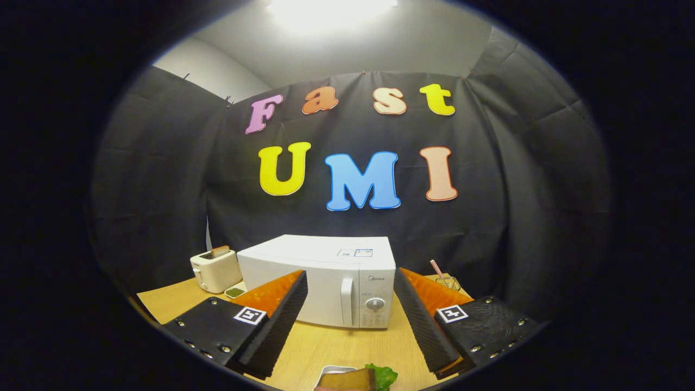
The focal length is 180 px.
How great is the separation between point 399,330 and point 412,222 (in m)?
0.51

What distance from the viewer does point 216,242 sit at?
860 millimetres

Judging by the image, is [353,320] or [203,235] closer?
[353,320]

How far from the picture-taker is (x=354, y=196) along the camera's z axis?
2.532ft

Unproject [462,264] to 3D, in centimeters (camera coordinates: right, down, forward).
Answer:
(50.7, 32.7, 66.3)

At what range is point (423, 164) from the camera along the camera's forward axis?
74.2 centimetres

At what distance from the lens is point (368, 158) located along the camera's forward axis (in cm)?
77.4

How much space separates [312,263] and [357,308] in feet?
0.53

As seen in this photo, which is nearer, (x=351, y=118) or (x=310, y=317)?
(x=310, y=317)

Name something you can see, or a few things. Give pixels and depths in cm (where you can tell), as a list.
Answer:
- white toaster (215, 270): 44.7 cm
- vertical handle (346, 301): 31.7 cm
- small white dish (330, 370)
- glass (448, 282)
- wooden table (347, 348)
- white microwave (326, 280): 34.2 cm

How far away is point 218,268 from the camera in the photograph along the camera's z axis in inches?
18.37

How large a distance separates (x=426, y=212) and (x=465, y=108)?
704mm

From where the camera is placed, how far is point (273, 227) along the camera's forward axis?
0.83 meters

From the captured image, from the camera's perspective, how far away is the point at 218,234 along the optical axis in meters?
0.86

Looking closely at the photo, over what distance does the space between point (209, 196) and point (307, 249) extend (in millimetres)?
909

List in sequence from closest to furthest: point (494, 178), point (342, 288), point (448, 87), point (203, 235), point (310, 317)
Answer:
point (342, 288) < point (310, 317) < point (494, 178) < point (448, 87) < point (203, 235)

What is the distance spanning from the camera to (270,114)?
875mm

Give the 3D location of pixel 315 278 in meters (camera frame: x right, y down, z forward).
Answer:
(-0.080, 0.188, 0.344)
